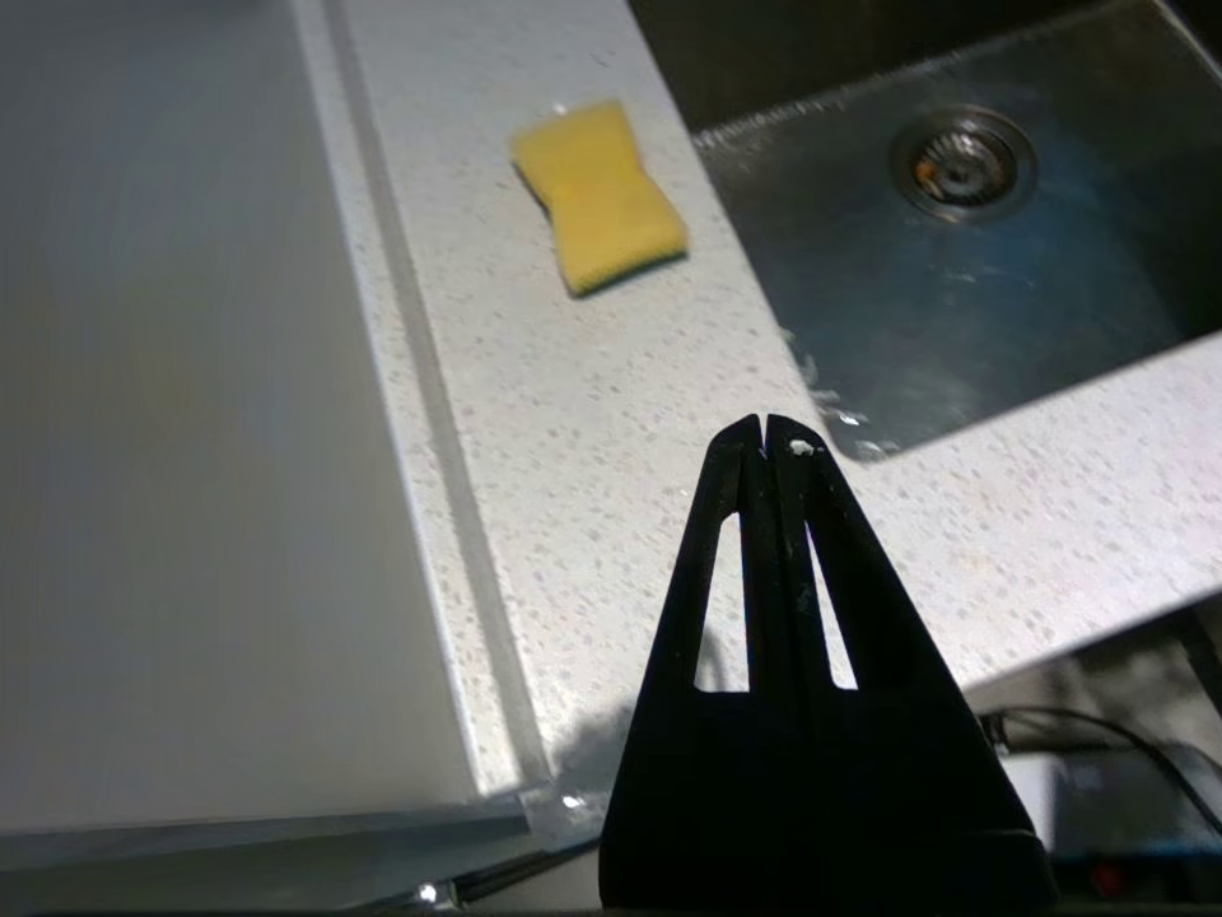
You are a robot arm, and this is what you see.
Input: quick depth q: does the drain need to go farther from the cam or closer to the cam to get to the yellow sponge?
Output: closer
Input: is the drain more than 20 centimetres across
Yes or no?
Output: no
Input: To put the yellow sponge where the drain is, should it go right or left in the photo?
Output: right
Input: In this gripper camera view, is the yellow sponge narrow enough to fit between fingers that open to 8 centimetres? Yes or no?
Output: yes
